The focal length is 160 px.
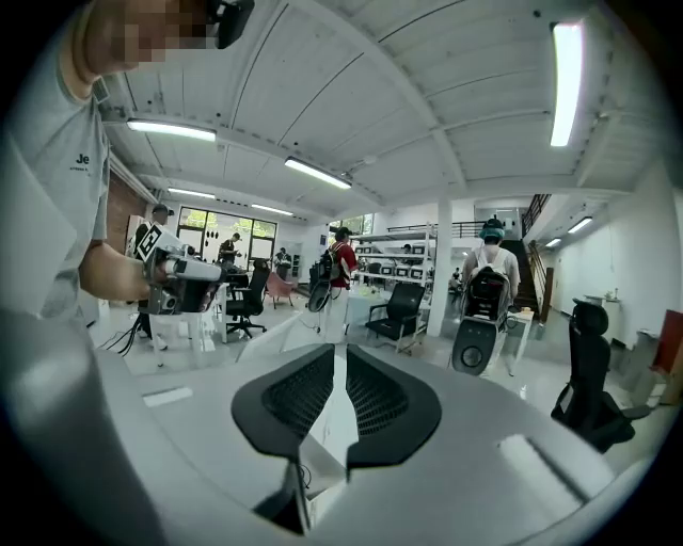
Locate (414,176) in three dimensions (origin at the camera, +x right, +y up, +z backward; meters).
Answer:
(1.322, 1.669, -2.579)

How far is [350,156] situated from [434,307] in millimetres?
3020

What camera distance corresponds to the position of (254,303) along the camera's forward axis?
2.07 meters

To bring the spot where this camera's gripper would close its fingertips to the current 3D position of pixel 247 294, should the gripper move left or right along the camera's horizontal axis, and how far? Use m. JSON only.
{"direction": "left", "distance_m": 1.331}

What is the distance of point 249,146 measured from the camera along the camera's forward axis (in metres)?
1.76

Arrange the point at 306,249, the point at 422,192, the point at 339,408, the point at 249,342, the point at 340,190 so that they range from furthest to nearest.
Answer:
the point at 306,249
the point at 340,190
the point at 422,192
the point at 249,342
the point at 339,408

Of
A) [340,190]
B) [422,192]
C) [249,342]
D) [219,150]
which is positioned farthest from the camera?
[340,190]

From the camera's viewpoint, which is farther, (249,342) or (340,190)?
(340,190)

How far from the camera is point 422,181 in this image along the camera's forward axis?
2708mm

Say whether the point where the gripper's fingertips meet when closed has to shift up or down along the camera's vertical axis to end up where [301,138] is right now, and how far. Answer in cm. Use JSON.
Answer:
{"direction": "up", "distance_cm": 189.8}

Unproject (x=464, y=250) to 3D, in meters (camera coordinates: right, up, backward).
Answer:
(6.088, 0.855, -6.864)

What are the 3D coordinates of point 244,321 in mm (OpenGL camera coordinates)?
(-1463, -815, -2124)

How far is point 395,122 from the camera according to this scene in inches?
57.59

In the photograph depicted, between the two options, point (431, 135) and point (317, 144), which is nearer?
point (431, 135)

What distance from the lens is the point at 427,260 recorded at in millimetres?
2653

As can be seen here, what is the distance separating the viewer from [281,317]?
9.907 feet

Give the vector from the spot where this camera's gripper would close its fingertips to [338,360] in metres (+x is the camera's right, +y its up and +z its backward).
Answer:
(-0.009, -0.343, -0.514)

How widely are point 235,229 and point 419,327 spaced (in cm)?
609.3

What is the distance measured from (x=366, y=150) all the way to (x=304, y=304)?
3723 millimetres

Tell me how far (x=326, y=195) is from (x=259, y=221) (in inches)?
100.18

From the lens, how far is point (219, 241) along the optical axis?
4.73 meters

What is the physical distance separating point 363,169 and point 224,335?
3395 mm

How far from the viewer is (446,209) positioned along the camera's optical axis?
266.3 centimetres

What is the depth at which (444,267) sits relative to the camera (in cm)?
268.9

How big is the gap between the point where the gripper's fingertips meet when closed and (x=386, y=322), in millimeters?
2130

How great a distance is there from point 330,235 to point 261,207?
2.43 meters

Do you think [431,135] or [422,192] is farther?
[422,192]
